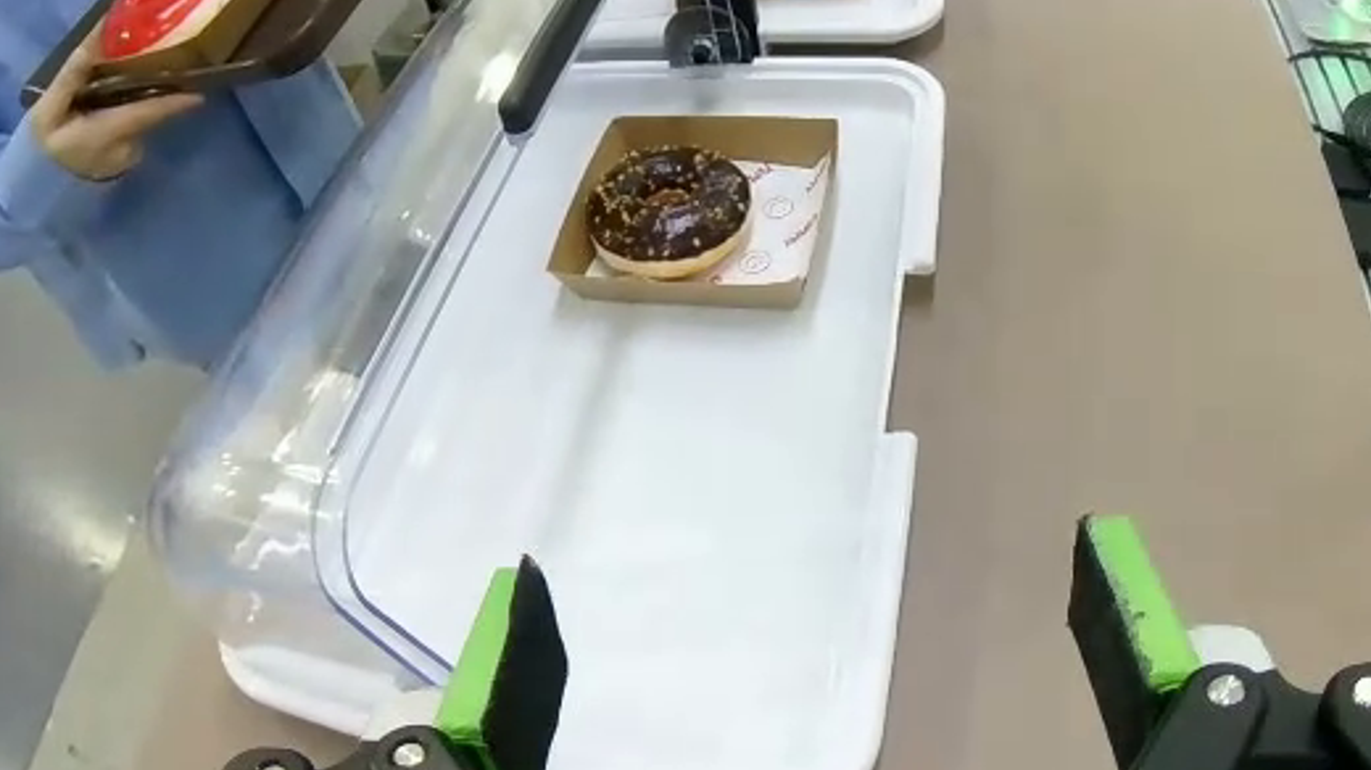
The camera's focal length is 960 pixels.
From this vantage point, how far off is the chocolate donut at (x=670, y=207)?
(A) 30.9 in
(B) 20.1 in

B

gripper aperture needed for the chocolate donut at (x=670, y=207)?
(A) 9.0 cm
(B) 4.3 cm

A

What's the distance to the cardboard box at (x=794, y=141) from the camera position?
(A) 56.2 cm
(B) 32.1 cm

A

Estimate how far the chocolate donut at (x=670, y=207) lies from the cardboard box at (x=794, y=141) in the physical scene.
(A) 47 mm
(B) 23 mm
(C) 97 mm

C

